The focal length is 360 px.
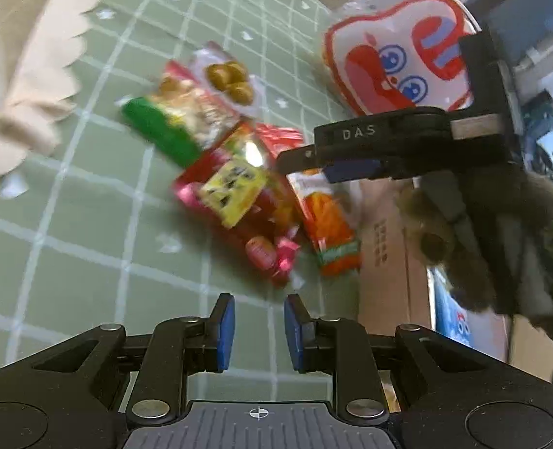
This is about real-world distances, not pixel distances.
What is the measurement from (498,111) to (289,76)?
27.8cm

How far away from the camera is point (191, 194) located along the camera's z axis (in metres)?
0.212

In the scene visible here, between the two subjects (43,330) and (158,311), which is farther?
(158,311)

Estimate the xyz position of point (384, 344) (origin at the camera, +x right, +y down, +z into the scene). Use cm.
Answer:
(3.0, 3.3, 9.3)

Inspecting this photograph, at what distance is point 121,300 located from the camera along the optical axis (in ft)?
0.570

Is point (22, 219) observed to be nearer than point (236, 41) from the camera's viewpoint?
Yes

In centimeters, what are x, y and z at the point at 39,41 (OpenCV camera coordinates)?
(-16.5, -12.8, 19.0)

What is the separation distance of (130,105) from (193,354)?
7.46 inches

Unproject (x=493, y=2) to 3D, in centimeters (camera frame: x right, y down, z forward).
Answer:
(188.7, -186.2, 225.7)

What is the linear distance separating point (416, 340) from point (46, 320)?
156 millimetres

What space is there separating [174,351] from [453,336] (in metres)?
0.339

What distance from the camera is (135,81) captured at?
0.246 meters

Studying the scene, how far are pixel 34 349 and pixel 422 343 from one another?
158 mm

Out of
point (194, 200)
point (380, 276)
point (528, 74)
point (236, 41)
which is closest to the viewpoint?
point (194, 200)

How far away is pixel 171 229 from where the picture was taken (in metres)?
0.214

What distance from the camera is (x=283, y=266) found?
0.241 metres

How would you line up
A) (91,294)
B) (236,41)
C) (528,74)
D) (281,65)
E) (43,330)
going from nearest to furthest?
1. (43,330)
2. (91,294)
3. (236,41)
4. (281,65)
5. (528,74)

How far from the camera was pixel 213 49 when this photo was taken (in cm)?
32.0

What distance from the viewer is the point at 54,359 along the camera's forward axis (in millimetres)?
68

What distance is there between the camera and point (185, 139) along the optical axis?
237 mm

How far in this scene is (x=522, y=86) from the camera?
1.851m

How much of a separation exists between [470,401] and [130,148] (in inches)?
8.86
